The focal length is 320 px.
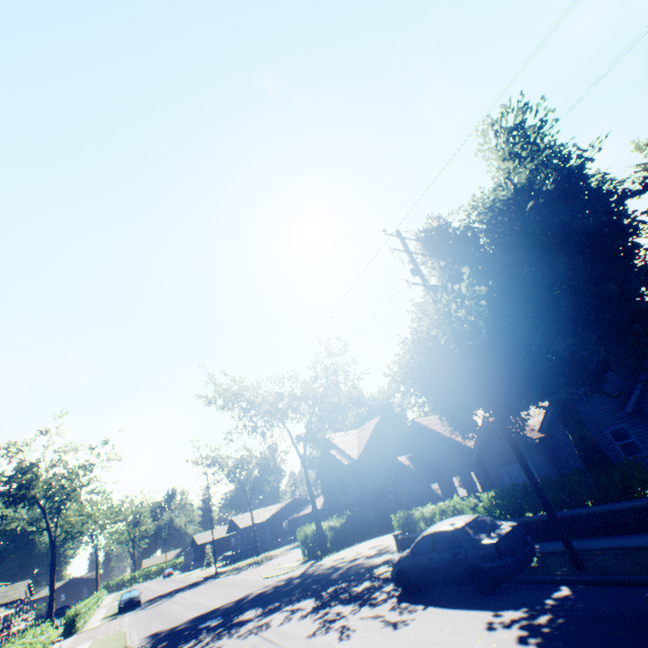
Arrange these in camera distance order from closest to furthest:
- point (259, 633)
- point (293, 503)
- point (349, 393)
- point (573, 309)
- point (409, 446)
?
point (573, 309), point (259, 633), point (409, 446), point (293, 503), point (349, 393)

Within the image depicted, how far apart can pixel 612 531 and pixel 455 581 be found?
16.7 ft

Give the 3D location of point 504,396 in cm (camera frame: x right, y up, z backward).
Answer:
(701, -281, -1257)

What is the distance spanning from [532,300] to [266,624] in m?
15.2

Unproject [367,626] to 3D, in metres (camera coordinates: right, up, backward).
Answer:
(1.22, -8.54, -9.16)

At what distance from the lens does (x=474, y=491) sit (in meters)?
24.6

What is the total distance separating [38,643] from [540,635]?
22.7 m

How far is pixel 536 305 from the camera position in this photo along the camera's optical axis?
1003 cm

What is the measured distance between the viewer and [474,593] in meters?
9.04

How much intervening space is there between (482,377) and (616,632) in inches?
310

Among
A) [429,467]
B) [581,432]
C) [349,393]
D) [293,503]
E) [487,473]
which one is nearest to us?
[581,432]

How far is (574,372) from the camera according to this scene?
10.7 meters

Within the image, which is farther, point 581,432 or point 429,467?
point 429,467

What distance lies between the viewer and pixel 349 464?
118ft

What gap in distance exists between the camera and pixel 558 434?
19891 millimetres

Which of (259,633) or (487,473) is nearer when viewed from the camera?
(259,633)

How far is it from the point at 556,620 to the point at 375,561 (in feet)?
42.5

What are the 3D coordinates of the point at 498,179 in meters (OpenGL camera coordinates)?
(6.29, 5.19, -11.66)

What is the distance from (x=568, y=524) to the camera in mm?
10789

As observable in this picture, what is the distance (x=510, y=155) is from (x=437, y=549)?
1340 centimetres

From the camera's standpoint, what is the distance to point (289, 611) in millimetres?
13281

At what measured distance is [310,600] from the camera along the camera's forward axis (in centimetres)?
1377
